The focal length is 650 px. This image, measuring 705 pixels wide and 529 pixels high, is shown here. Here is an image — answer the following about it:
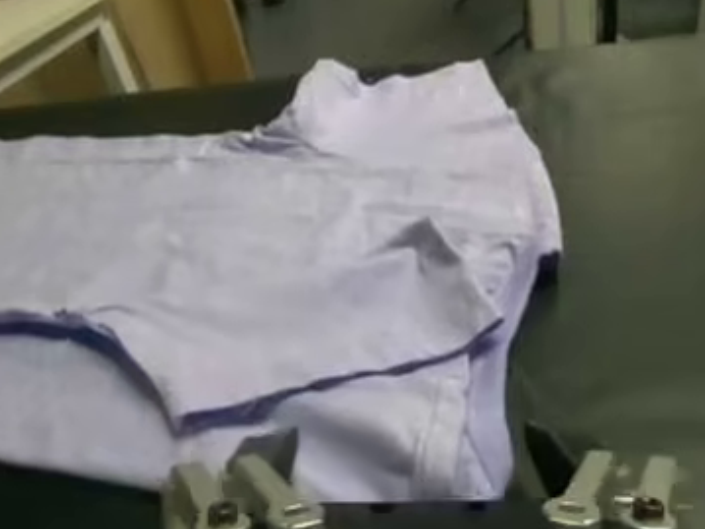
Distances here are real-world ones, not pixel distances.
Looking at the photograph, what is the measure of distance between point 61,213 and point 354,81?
0.801 ft

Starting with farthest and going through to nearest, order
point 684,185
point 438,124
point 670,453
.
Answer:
point 438,124
point 684,185
point 670,453

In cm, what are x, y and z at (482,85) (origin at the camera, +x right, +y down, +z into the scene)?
(10.1, -13.8, 50.3)

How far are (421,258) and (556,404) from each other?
0.103m

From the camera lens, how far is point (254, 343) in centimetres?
30.7

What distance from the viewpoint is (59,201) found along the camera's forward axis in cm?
49.7

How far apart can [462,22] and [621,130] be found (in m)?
2.875

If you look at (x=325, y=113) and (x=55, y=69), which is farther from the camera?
(x=55, y=69)

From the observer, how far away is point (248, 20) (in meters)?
3.843

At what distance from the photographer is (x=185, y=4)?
2350 millimetres

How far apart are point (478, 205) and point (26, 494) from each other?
26.5 centimetres

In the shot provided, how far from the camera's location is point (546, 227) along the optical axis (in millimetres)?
333

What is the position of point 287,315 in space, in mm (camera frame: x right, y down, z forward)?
(-31, 25, 321)

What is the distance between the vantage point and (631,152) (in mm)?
394

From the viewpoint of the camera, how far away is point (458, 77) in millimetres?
525

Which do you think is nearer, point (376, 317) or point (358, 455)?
point (358, 455)

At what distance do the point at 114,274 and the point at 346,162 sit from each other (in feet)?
0.545

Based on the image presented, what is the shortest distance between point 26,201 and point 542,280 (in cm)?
39.8

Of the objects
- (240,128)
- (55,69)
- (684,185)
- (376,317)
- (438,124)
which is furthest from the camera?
(55,69)

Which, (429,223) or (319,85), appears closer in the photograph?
(429,223)

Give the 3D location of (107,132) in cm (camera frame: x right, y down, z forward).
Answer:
(-22.1, -11.9, 60.1)

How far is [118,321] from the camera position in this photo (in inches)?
12.50

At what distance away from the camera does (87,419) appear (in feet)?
0.967
